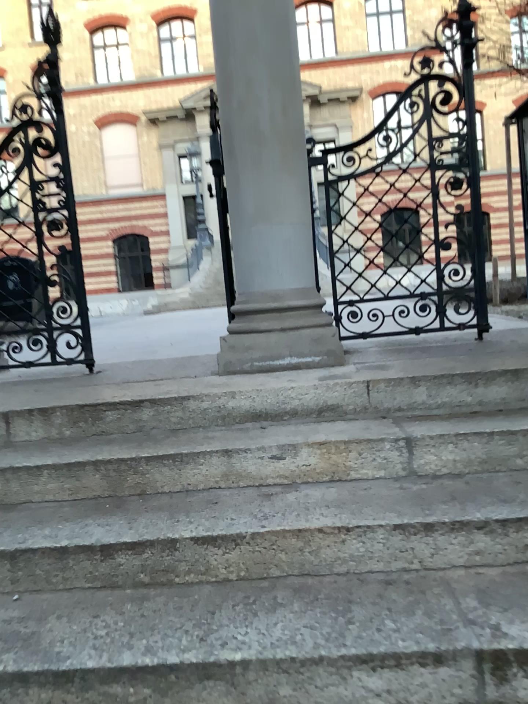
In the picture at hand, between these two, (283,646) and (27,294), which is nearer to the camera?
(283,646)

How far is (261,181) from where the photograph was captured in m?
2.61

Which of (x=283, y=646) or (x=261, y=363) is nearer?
(x=283, y=646)

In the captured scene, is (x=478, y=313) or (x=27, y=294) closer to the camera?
(x=478, y=313)

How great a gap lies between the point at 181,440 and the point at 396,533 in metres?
0.84

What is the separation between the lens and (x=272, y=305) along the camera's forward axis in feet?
8.69

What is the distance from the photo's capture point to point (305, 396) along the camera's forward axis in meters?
2.15

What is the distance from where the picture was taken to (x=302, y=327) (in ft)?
8.49

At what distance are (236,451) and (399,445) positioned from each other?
523 mm

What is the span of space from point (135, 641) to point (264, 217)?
5.99 ft

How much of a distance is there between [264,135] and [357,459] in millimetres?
1530

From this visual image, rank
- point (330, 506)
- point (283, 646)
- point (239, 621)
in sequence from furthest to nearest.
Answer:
point (330, 506), point (239, 621), point (283, 646)

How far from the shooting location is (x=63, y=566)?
157cm

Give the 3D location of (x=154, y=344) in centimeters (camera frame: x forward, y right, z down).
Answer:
(441, -82, 0)

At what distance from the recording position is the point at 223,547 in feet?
4.97

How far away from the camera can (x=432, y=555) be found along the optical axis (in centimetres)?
148

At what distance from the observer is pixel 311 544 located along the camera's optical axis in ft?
4.92

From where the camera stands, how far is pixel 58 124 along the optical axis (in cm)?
319

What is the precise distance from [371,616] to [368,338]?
84.6 inches

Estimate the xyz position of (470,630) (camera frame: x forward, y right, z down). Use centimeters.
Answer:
(125, 44, 61)

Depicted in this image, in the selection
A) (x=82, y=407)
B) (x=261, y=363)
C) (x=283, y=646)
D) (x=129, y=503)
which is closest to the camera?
(x=283, y=646)

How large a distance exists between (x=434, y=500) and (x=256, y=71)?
6.49 ft

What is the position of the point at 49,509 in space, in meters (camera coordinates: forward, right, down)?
(1.81, -0.66, 0.51)
